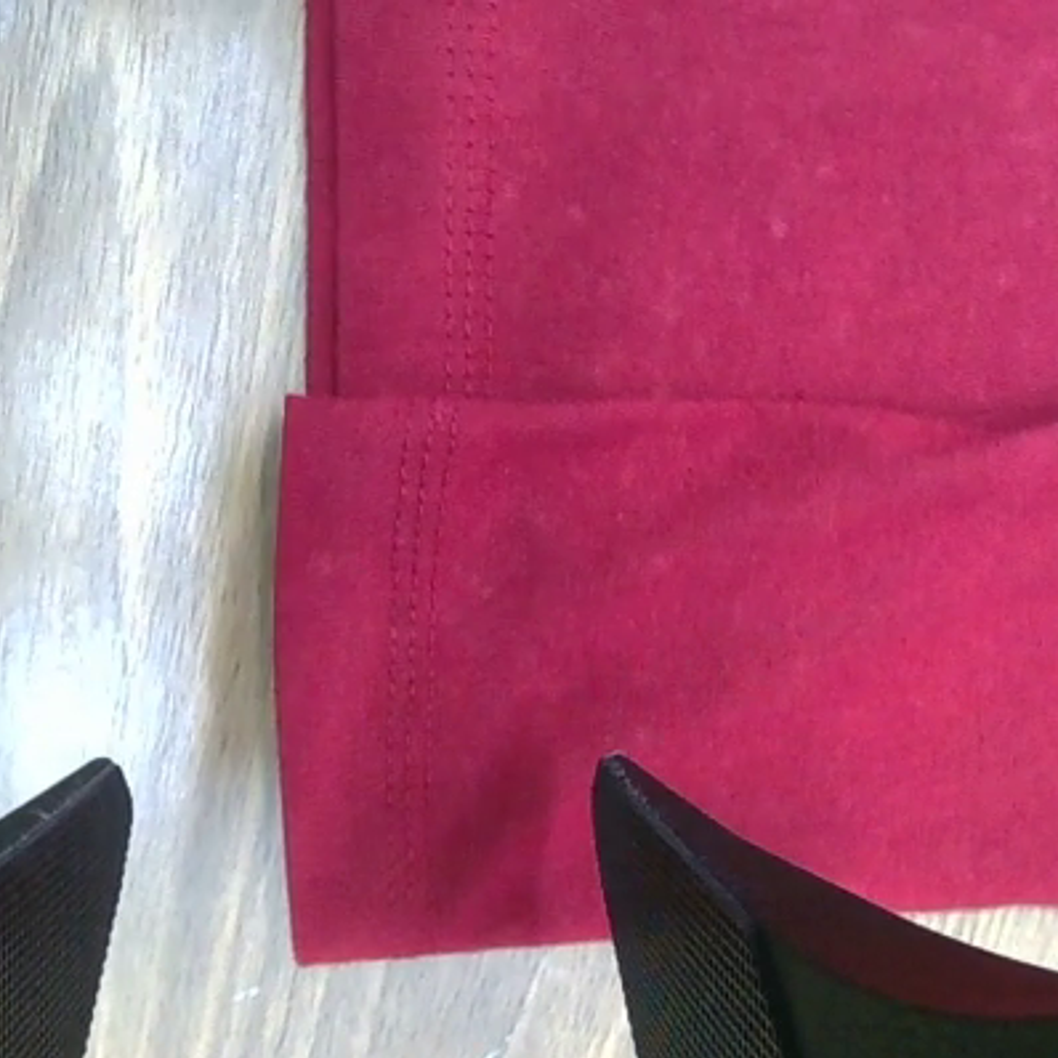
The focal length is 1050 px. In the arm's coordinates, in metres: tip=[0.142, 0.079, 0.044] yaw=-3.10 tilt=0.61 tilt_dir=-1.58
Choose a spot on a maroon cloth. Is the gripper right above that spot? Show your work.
Maroon cloth: pixel (910, 626)
Going straight down, the gripper lands at: (353, 712)
Error right in the picture ≈ 0.098 m
Error up in the picture ≈ 0.012 m
Picture right, in the arm's axes = (cos(yaw), sin(yaw)) = (cos(-3.10), sin(-3.10)) = (-0.999, -0.042)
Picture up, in the arm's axes = (-sin(yaw), cos(yaw)) = (0.042, -0.999)
Move = error right × picture right + error up × picture up = 0.098 × (-0.999, -0.042) + 0.012 × (0.042, -0.999) = (-0.097, -0.016) m
New position = tip + move = (0.142, 0.079) + (-0.097, -0.016) = (0.045, 0.063) m
Distance to move = √((-0.097)² + (-0.016)²) = 0.098 m
Lined up (within 0.02 m)? 0.098 ≥ 0.02, so no
